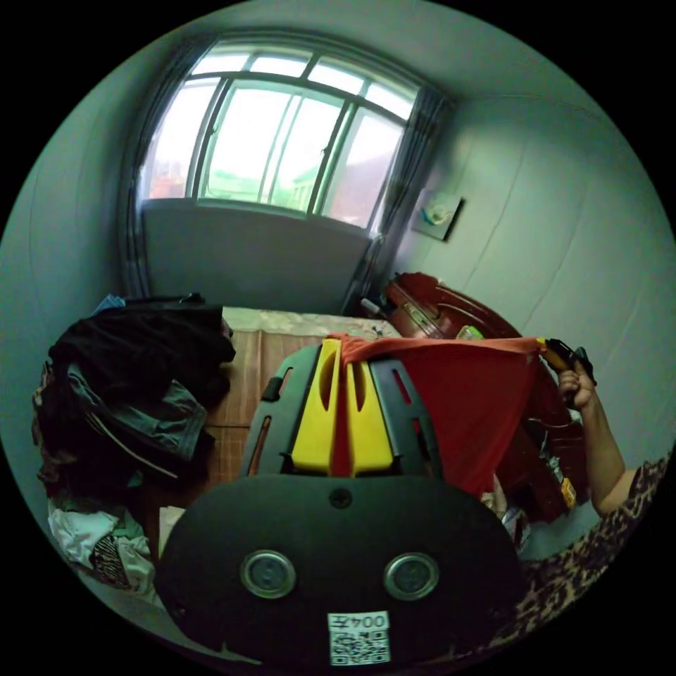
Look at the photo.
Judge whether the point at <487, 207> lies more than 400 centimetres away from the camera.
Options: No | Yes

No

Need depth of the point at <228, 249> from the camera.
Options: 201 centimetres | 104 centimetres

201 centimetres

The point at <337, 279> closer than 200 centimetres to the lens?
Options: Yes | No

No

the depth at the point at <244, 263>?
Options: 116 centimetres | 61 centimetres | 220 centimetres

220 centimetres

